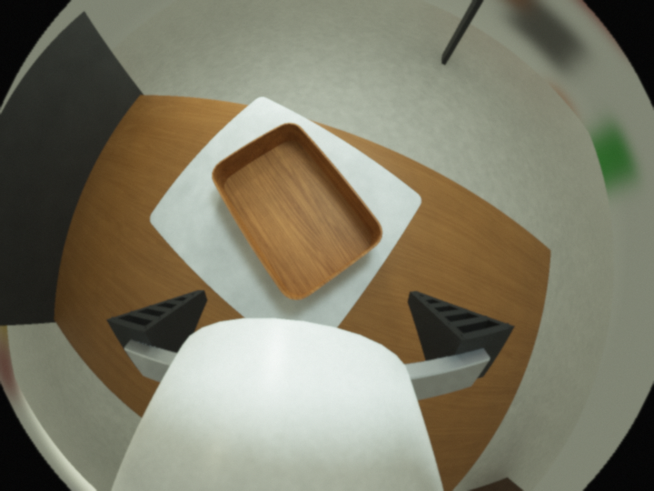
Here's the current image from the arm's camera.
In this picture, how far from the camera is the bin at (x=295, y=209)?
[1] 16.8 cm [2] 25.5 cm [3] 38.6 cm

3

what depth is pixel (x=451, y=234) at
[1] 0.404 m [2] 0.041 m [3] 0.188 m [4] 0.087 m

1

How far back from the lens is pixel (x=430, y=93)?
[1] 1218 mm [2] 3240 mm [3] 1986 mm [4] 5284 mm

1

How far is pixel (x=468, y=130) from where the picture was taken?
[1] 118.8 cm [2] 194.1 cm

1

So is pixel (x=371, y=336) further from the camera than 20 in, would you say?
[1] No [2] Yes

1

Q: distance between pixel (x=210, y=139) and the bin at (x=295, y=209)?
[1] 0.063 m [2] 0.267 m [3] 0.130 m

2

